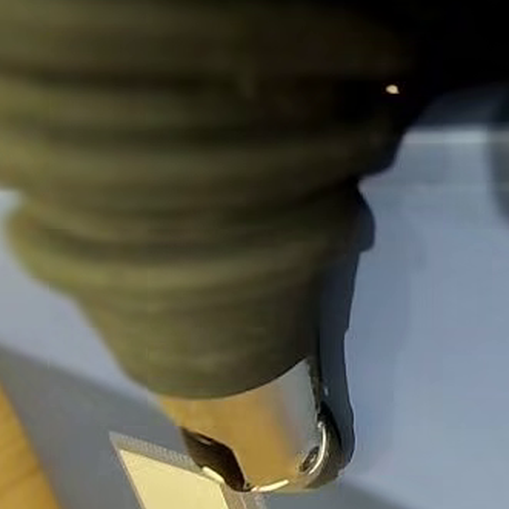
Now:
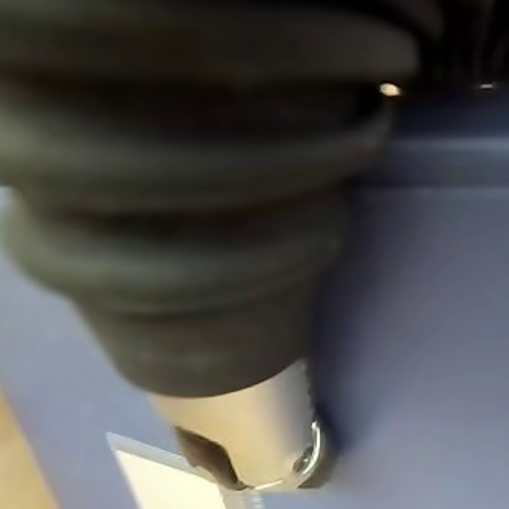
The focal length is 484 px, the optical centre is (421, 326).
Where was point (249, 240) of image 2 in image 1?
on the gripper
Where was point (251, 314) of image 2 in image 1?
on the gripper
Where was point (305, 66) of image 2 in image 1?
on the gripper
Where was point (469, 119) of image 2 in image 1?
on the gripper
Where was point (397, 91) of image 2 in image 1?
on the gripper
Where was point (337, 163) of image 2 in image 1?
on the gripper
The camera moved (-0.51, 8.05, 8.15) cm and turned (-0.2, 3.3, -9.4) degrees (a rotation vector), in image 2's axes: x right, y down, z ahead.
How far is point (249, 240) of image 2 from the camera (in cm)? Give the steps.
Match in image 1: it moves with the camera, so can't triangulate
Depth ≈ 6.4 cm
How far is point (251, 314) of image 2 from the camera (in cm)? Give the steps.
Match in image 1: it moves with the camera, so can't triangulate
Depth ≈ 9.5 cm
